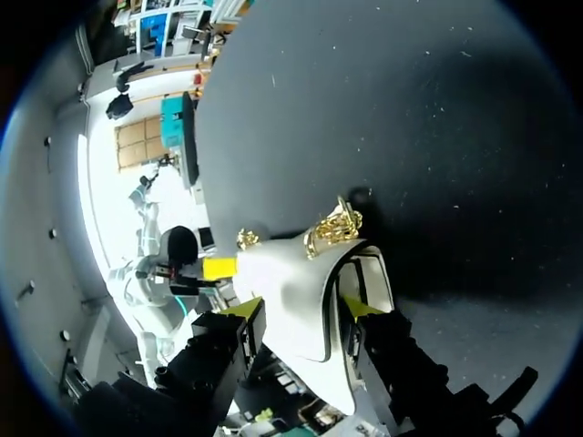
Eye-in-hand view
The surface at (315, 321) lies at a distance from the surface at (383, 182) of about 8.5 centimeters.
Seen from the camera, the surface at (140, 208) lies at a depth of 93.4 centimeters.
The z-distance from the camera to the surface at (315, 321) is 9.3 centimeters.
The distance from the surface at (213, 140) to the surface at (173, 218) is 263.5 centimeters.
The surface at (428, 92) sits 6.0 centimeters from the camera.
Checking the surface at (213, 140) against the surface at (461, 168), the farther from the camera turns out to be the surface at (213, 140).
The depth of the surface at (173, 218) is 238.9 centimeters.
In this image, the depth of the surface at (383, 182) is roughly 9.9 centimeters.
